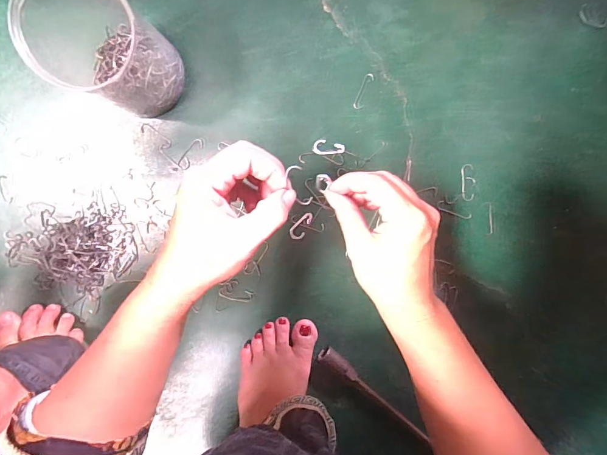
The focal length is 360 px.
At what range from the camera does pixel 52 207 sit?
1.493ft

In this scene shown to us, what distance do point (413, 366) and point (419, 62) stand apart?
338 mm

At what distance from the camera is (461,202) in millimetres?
436

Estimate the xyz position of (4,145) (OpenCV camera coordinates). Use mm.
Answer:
(-374, -103, 448)

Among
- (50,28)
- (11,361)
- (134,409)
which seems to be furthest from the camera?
(50,28)

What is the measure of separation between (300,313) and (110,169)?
0.298 m

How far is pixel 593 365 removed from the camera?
19.17 inches

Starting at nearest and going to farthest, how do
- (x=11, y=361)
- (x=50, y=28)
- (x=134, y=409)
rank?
(x=134, y=409), (x=11, y=361), (x=50, y=28)

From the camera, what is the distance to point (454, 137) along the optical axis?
42.8cm

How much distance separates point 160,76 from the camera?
15.67 inches

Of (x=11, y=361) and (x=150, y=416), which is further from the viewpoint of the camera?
(x=11, y=361)

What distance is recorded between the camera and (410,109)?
428 mm

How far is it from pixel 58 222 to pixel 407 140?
447 millimetres

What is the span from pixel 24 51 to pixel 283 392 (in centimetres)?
42.9

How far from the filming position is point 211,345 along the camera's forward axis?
0.467 metres

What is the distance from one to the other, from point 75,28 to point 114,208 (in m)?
0.217

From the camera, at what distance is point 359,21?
41.9 centimetres

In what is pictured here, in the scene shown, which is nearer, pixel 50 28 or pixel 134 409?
pixel 134 409

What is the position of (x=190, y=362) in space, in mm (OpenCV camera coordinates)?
(-148, 176, 470)

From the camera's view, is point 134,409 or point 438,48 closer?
point 134,409

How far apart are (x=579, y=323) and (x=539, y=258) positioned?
10.3cm

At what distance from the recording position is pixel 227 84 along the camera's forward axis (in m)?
0.437

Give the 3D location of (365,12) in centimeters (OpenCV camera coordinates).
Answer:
(7.2, -24.9, 41.8)
